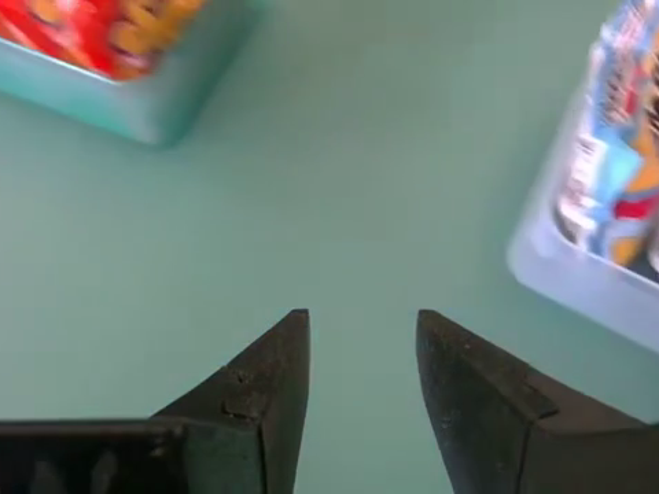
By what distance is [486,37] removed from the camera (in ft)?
1.13

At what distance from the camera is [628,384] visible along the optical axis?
0.25m

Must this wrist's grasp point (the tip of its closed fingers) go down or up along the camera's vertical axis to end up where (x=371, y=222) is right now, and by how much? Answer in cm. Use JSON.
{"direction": "up", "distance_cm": 3.5}

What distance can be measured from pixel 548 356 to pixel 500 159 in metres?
0.13

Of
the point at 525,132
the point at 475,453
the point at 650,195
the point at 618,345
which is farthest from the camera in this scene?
the point at 525,132

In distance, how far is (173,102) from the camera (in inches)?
10.99

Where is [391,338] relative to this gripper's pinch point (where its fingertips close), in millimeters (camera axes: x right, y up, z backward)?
(27, -32, -146)

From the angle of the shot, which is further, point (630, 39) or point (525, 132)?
point (525, 132)

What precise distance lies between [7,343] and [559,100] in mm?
390

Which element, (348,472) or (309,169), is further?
(309,169)

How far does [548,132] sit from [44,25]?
1.027 feet

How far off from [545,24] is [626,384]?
27.4 cm

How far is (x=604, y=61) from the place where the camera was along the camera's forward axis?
225 mm

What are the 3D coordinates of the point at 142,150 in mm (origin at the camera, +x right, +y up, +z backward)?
(-122, 63, -288)

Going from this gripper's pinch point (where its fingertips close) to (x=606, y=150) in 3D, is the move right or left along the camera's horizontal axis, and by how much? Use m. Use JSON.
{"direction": "right", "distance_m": 0.122}

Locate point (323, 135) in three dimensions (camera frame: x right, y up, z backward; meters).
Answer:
(-0.004, 0.076, -0.302)

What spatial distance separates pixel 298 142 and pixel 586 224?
6.99 inches

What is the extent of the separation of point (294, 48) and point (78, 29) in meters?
0.16

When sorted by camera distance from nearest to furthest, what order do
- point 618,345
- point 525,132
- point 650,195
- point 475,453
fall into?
point 475,453 < point 650,195 < point 618,345 < point 525,132

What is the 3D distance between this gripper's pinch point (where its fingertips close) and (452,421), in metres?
0.03

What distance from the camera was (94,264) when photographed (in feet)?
0.85

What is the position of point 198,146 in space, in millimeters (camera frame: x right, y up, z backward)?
(-87, 66, -292)

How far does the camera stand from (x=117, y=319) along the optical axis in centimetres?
24.8

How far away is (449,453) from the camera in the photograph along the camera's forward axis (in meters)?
0.09

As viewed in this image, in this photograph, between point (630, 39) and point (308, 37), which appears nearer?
point (630, 39)

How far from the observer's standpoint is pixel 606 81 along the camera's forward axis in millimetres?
215

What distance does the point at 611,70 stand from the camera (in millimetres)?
219
